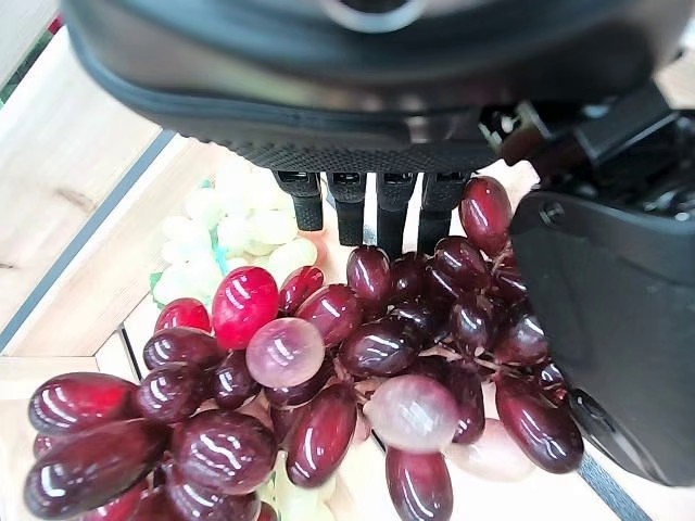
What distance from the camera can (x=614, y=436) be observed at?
0.079 m

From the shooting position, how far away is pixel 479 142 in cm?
6.5

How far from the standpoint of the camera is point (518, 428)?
87 mm

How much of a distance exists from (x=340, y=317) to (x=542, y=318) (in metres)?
0.054

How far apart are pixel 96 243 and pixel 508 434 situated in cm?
28.9

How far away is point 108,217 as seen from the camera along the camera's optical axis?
23.5 centimetres

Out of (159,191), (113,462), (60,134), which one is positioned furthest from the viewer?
(159,191)

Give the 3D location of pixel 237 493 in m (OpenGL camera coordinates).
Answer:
(-0.033, -0.057, -0.085)

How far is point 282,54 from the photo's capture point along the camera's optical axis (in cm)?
4.4

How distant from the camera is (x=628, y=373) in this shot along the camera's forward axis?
0.209 ft

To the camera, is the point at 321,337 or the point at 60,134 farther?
the point at 60,134

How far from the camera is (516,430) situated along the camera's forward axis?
8.8 centimetres

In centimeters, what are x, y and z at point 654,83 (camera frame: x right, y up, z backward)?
(4.2, 2.7, -4.7)

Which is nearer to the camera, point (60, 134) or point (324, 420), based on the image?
point (324, 420)

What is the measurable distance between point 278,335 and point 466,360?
0.056m

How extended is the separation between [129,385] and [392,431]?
7.9 cm

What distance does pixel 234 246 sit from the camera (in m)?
0.212
